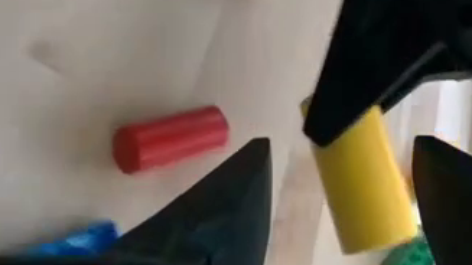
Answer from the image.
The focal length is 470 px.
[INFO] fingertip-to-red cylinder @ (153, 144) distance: 0.168 m.
